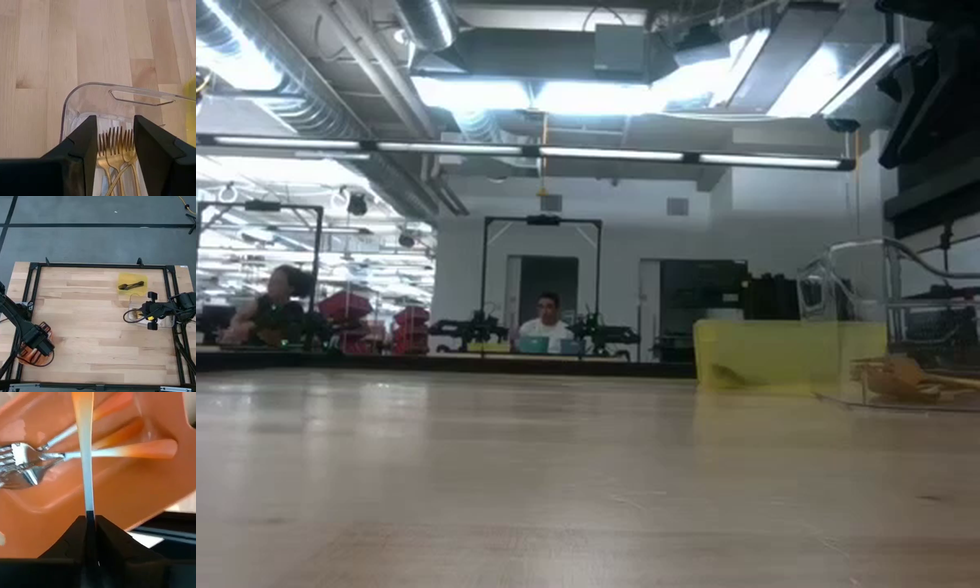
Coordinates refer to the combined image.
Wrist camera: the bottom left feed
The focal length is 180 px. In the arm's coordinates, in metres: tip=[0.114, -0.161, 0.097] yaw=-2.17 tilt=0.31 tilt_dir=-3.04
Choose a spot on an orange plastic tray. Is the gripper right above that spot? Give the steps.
Orange plastic tray: pixel (60, 517)
Spot straight below the gripper: (63, 458)
Offset right in the image: about -0.009 m
Offset up in the image: about -0.069 m
Image right, in the arm's axes = (cos(yaw), sin(yaw)) = (cos(-2.17), sin(-2.17)) = (-0.564, -0.826)
Image up, in the arm's axes = (-sin(yaw), cos(yaw)) = (0.826, -0.564)
Move = offset right * image right + offset up * image up = -0.009 * (-0.564, -0.826) + (-0.069) * (0.826, -0.564) = (-0.052, 0.046) m
Goal = tip + move = (0.114, -0.161) + (-0.052, 0.046) = (0.062, -0.115) m
Distance to move = sqrt((-0.052)^2 + 0.046^2) = 0.069 m
Lined up (within 0.02 m)? 0.069 >= 0.02, so no
